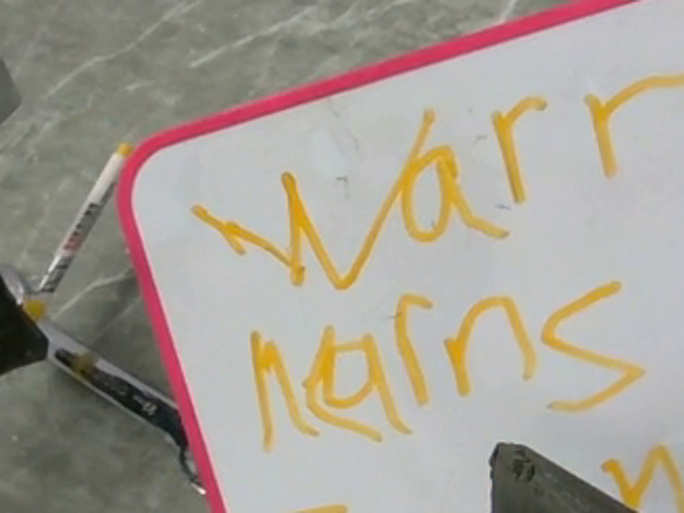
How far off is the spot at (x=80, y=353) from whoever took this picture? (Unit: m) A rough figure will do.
0.50
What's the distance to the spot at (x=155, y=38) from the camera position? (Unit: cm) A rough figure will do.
59
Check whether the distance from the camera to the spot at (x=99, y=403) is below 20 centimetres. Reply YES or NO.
NO
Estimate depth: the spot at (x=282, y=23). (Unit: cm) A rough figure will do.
57
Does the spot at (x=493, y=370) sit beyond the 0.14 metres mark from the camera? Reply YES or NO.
YES
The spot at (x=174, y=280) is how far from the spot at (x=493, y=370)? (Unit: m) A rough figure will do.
0.12
